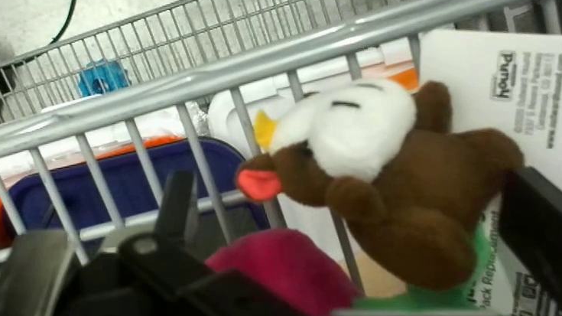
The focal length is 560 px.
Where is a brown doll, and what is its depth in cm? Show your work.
Location: (365, 156)
Edge pixels: (290, 111), (481, 214)
Apparent size = sqrt((481 - 290)^2 + (214 - 111)^2) = 217 px
Real size: about 6.4 cm
Depth = focal length * real size / apparent size = 560 * 6.4 / 217 = 16.5 cm
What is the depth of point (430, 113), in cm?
17.0
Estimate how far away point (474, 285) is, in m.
0.178
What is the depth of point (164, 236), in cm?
11.8
